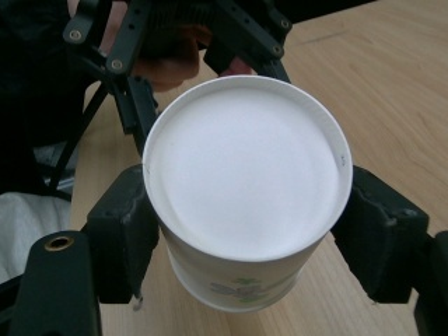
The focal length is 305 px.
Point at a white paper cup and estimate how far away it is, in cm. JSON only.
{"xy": [246, 185], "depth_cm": 8.4}
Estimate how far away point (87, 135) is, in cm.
36.9
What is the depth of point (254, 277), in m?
0.079
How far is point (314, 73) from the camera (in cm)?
37.9
